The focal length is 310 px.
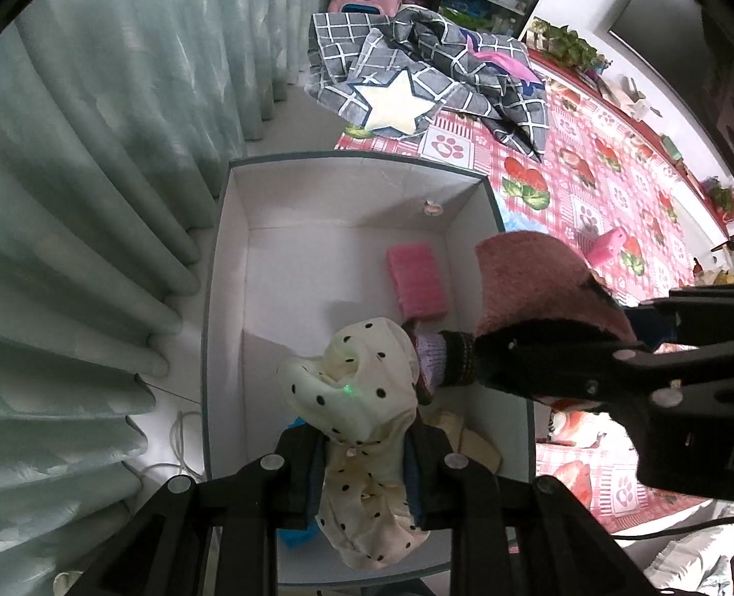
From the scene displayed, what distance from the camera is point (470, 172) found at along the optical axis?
0.742 ft

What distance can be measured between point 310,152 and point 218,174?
74.6 cm

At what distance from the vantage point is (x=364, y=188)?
0.819ft

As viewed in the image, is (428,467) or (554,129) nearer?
(428,467)

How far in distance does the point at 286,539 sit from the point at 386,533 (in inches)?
4.96

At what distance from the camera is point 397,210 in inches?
11.02

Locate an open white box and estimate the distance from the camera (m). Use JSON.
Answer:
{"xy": [350, 157], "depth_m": 0.214}

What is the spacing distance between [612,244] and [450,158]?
0.24 metres

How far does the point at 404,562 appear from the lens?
0.14 meters

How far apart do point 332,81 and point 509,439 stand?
1.559 ft

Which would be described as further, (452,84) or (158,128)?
(158,128)

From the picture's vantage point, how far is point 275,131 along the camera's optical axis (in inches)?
40.45

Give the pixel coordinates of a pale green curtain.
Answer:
(92, 233)

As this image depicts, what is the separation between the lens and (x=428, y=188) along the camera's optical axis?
24.9cm

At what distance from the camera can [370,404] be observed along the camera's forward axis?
83 mm

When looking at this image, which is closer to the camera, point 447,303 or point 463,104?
point 447,303

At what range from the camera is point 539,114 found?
0.35 metres

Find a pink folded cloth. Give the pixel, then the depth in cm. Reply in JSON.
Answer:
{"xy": [417, 284], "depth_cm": 27.5}

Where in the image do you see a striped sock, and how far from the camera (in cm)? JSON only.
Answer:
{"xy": [439, 357], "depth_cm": 22.6}

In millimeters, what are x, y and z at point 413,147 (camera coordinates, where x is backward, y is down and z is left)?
(-350, -188, -57)

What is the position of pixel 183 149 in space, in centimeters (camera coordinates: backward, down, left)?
(-56.3, -35.0, 41.3)

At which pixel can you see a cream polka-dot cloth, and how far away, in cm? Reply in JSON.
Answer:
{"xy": [365, 375], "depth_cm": 8.8}
